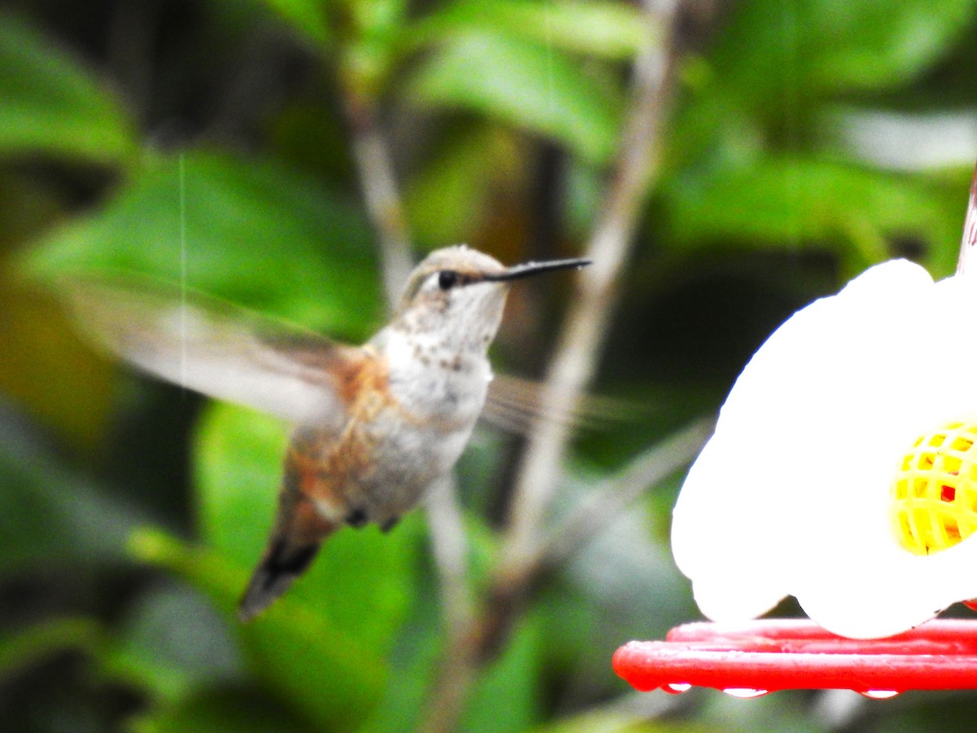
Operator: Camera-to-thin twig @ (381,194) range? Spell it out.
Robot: Forty centimetres
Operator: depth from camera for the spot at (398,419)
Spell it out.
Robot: Thirty-one centimetres
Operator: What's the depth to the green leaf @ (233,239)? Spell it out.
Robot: Forty-six centimetres
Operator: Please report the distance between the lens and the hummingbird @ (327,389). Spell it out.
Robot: Thirty-one centimetres
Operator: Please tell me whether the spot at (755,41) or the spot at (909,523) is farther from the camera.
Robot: The spot at (755,41)
